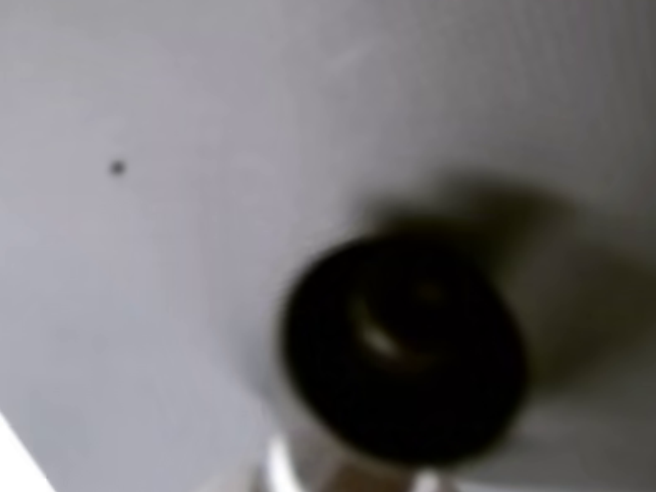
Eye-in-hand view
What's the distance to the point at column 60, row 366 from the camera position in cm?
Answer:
around 10.9 cm
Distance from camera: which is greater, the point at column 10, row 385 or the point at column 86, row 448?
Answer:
the point at column 86, row 448
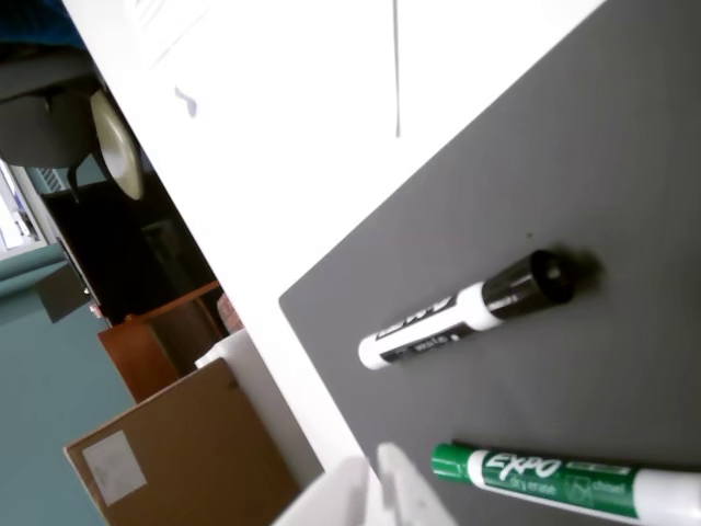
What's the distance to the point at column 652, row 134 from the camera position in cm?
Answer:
around 9.3 cm
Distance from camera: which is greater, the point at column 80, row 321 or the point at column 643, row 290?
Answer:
the point at column 80, row 321
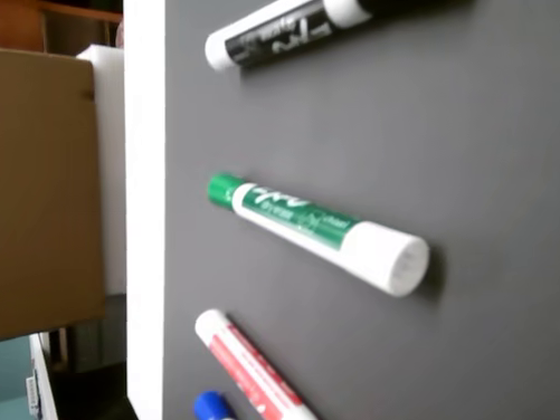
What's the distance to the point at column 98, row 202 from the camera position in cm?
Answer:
around 62.5 cm
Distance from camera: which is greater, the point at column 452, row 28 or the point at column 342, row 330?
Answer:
the point at column 342, row 330
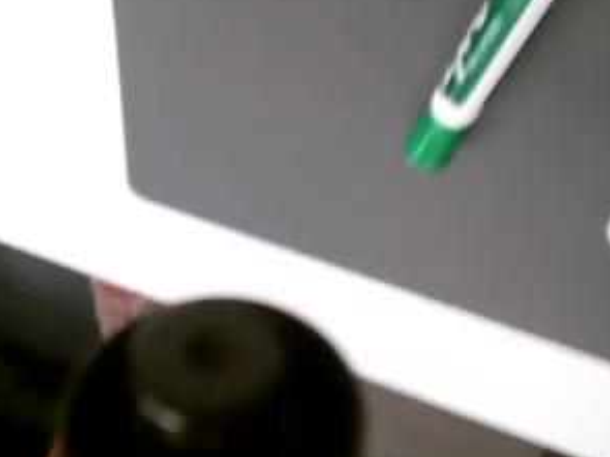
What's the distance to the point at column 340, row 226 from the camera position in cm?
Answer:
around 34.4 cm
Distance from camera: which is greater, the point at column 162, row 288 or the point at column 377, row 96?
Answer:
the point at column 162, row 288
